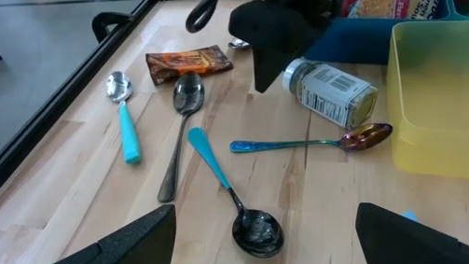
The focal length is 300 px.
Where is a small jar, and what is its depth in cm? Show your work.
Position in the image: (331, 91)
Edge pixels: (319, 113), (338, 70)
Size in the image = √((338 − 319)² + (113 − 70)²) = 47 px
Actual size ≈ 5.2 cm
Depth = focal length × actual size ÷ size in the image = 300 × 5.2 ÷ 47 = 33.2 cm
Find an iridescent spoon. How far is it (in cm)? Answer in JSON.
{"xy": [365, 136], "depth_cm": 31.7}
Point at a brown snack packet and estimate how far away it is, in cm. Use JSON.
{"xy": [204, 61], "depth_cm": 46.9}
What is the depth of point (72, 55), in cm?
253.4
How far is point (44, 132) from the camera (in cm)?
41.8
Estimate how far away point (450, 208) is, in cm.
27.0
